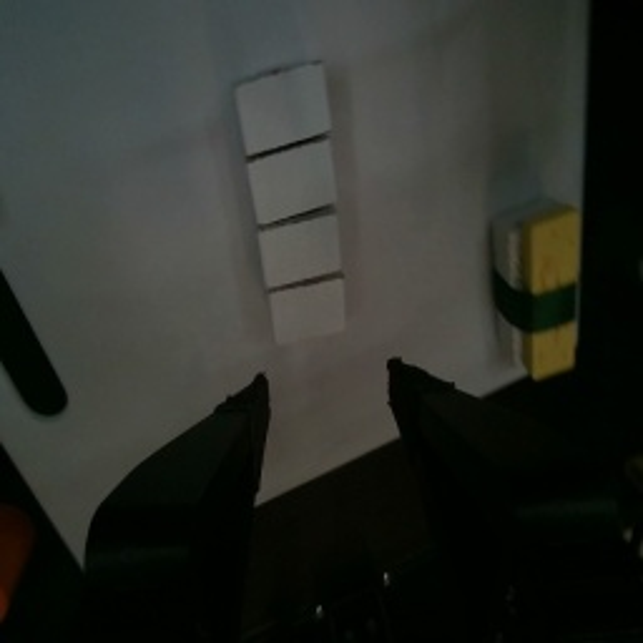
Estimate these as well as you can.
Which is nearest the camera out of the point at [106, 576] and the point at [395, 234]? The point at [106, 576].
how about the cutting board at pixel [151, 252], is it farther than 30 cm from the camera
Write 1 for yes and 0 for no. 0
distance the cutting board at pixel [151, 252] and the point at [197, 252] 2.2 cm.
depth from camera for the point at [162, 249] 20.0 cm.
the depth at the point at [197, 252]? 20.3 cm.
